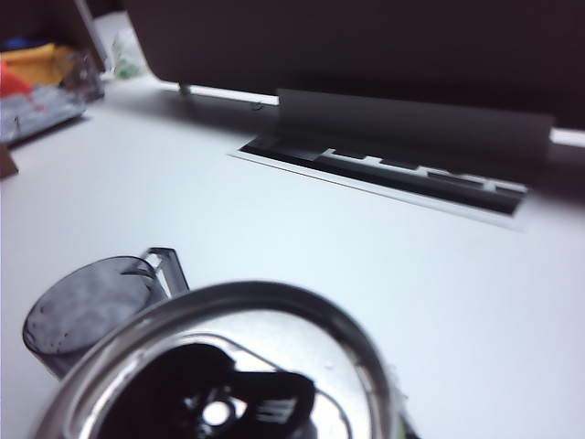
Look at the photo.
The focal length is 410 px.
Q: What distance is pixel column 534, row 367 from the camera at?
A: roughly 25.4 cm
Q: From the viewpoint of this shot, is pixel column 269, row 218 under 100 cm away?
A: yep
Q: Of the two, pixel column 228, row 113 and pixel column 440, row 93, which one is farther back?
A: pixel column 228, row 113
